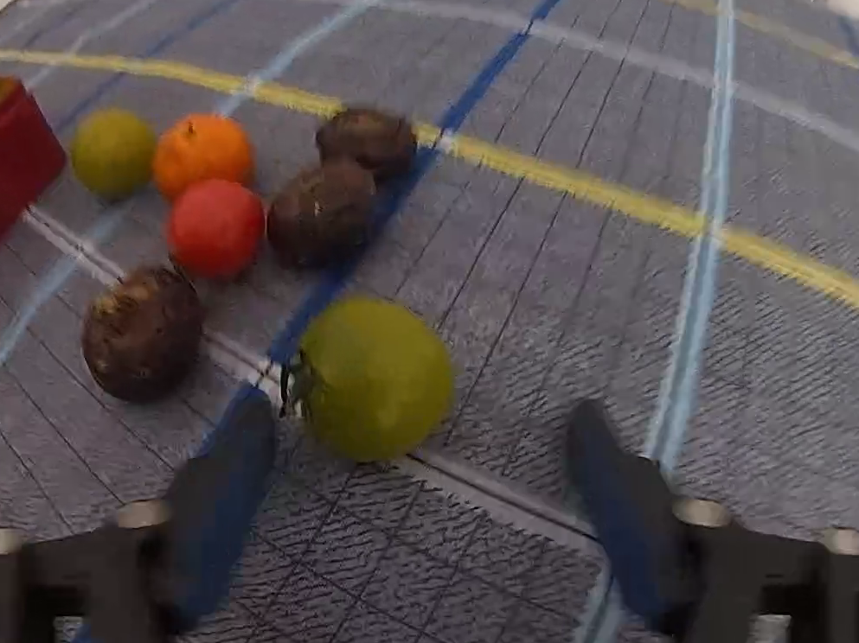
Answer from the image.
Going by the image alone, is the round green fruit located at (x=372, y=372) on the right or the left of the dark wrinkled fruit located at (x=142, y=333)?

right

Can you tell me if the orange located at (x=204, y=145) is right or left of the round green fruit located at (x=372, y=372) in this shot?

left

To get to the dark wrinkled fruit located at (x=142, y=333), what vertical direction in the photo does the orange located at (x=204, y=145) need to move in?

down

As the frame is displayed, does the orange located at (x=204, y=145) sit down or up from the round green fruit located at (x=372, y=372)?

up

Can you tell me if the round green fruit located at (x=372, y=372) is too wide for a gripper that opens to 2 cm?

Yes

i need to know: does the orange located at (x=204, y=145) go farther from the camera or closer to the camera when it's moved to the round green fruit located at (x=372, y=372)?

closer

